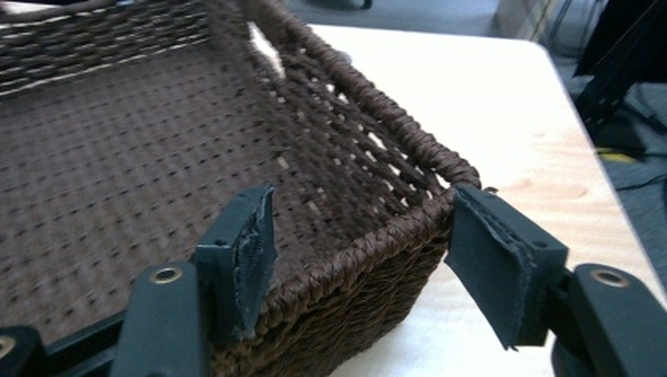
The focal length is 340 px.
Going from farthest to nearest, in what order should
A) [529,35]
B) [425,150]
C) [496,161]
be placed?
[529,35], [496,161], [425,150]

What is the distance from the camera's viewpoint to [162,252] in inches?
8.77

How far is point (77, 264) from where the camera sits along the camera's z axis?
0.22m

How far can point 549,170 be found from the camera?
0.28m

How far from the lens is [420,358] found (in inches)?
7.46

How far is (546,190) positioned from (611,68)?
3.830 ft

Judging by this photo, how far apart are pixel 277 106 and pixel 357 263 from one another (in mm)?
211

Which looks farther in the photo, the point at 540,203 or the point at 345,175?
the point at 540,203

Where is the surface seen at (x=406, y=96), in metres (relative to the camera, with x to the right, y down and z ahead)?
(0.074, -0.092, 0.343)

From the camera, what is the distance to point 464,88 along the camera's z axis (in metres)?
0.35

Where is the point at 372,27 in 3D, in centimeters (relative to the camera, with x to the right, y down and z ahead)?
(19.3, -79.3, 167.9)

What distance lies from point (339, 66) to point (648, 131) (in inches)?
61.89

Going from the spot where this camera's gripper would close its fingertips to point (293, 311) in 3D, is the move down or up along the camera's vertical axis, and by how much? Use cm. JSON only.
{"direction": "down", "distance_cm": 2.6}

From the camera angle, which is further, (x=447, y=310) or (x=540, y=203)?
(x=540, y=203)

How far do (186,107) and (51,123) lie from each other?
112 mm

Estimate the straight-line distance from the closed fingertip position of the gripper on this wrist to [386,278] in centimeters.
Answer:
4.2

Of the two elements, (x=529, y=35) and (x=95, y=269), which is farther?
(x=529, y=35)

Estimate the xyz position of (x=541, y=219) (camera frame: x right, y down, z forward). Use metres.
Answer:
(0.153, 0.023, 0.248)

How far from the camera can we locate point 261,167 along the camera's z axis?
269 millimetres

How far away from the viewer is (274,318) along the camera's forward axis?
0.09 meters

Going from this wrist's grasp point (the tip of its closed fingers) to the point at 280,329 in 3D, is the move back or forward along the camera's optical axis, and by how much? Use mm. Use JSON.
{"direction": "back", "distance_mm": 19}

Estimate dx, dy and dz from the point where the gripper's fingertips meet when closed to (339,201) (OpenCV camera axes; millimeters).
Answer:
(-5, 3, 119)

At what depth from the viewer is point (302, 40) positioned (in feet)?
0.71

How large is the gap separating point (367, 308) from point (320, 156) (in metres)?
0.12

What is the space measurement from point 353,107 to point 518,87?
0.822ft

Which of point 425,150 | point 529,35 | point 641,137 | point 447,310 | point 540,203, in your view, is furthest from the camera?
point 529,35

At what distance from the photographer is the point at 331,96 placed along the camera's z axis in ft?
0.68
